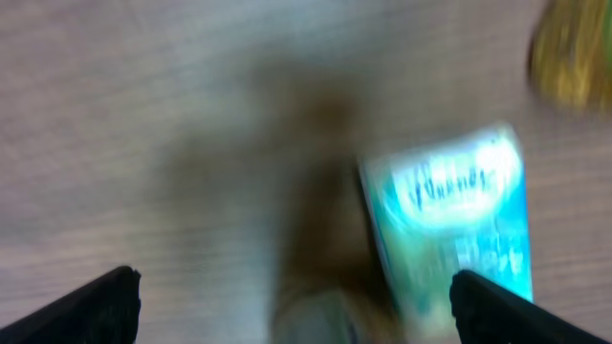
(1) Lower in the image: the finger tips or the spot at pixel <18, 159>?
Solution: the finger tips
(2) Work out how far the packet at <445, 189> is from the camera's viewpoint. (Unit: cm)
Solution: 10.9 centimeters
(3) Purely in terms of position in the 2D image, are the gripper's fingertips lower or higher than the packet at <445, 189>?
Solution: lower
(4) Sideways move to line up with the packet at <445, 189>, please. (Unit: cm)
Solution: 5.0 centimeters to the right
